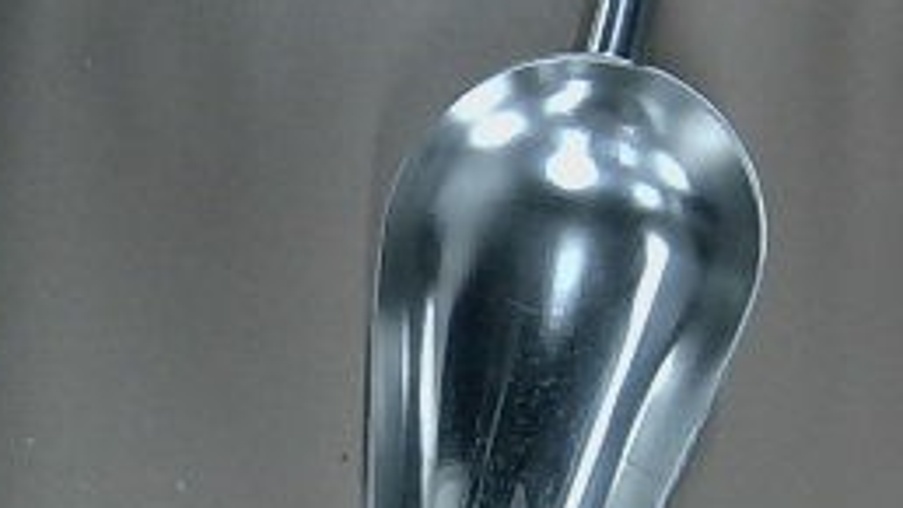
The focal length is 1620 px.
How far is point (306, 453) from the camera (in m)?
0.447
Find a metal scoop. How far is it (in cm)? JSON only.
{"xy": [575, 229], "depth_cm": 41.6}
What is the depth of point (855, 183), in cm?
45.1
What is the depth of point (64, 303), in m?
0.447
